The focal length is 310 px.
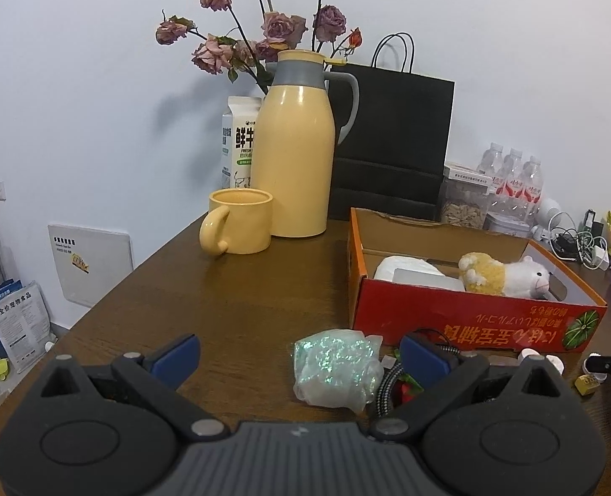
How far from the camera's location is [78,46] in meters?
0.637

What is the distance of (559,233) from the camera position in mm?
665

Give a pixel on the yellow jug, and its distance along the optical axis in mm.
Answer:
(294, 154), 472 mm

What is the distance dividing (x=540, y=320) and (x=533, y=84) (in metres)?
0.685

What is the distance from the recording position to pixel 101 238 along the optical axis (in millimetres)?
871

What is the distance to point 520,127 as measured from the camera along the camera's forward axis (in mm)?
623

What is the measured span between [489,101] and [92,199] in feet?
3.828

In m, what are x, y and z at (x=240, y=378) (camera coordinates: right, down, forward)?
(-0.052, 0.105, 0.235)

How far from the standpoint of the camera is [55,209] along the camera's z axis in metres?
0.862

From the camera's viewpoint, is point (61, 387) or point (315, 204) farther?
point (315, 204)

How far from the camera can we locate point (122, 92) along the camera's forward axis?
27.57 inches

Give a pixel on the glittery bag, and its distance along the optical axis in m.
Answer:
(338, 367), 0.194 m

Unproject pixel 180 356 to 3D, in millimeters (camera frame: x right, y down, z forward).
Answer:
(-49, 42, 112)

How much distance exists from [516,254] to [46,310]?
1.679 meters

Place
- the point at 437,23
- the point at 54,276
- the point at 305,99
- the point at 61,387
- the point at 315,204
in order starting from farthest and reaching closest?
the point at 54,276 > the point at 437,23 > the point at 315,204 > the point at 305,99 > the point at 61,387

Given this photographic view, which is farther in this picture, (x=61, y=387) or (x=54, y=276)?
(x=54, y=276)

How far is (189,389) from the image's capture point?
0.707 feet

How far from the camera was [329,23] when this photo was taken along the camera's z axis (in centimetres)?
44.2

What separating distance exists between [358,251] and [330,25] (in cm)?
41.6
